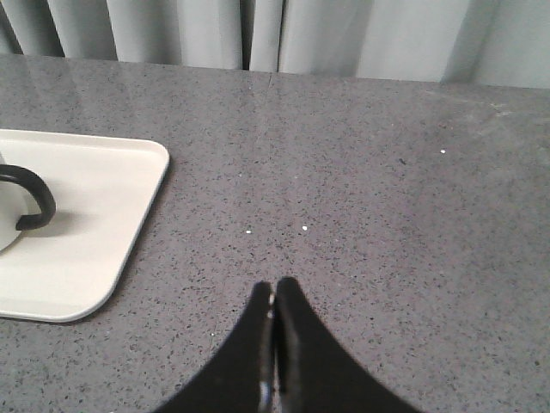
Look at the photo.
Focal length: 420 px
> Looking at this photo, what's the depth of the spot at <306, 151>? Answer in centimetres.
I'd estimate 48.2 centimetres.
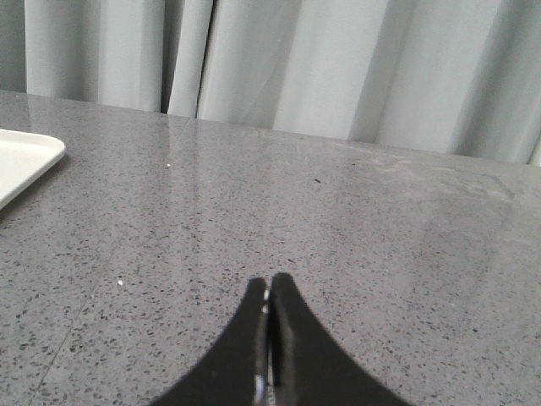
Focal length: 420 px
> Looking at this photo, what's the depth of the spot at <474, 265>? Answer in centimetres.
I'd estimate 34.4 centimetres.
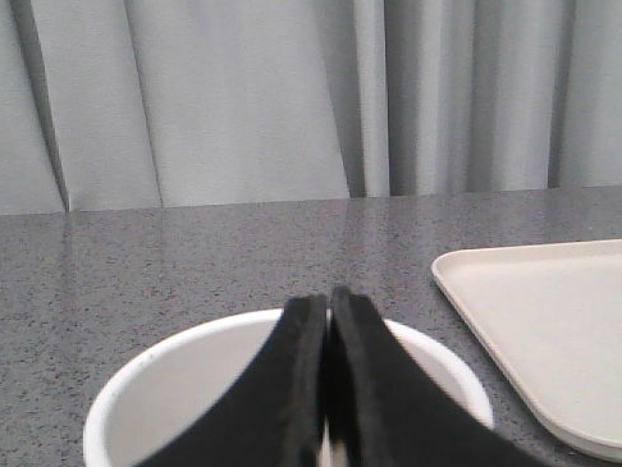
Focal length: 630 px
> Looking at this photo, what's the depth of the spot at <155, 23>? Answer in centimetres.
I'd estimate 58.8 centimetres.
